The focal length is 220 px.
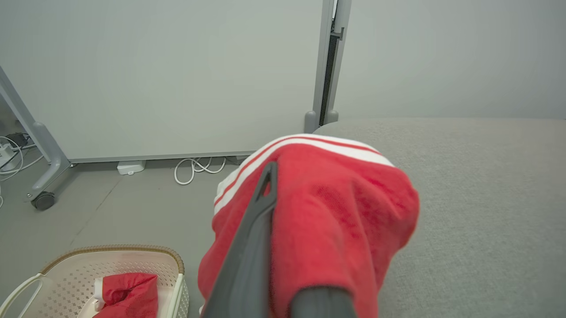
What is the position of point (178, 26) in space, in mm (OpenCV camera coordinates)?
(-279, -356, 577)

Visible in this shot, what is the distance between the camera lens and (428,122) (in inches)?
17.95

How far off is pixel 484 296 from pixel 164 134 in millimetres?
873

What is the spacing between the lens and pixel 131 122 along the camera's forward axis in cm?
73.6

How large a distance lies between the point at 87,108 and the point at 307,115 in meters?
0.74

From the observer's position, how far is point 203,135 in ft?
2.59

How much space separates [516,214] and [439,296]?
0.528 feet

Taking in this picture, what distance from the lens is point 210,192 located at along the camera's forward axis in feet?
2.56

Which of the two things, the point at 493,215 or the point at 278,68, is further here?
the point at 278,68

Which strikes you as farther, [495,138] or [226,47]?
[226,47]

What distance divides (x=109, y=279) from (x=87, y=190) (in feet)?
1.78

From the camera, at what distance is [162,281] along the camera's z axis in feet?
1.57

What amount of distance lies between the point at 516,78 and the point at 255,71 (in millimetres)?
922

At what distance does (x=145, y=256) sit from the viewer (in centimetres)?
45.0

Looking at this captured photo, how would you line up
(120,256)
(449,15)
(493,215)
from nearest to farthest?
(493,215), (120,256), (449,15)

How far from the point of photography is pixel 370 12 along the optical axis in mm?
585

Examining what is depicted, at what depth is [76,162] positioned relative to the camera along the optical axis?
819mm

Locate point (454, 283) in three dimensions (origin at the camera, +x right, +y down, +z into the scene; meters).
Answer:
(0.165, 0.121, 0.196)

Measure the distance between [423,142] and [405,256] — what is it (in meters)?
0.23

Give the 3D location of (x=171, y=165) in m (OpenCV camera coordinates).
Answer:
(-0.455, 0.036, 0.897)

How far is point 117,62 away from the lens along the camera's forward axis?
0.62 metres

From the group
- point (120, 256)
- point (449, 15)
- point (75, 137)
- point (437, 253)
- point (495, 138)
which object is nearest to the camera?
point (437, 253)
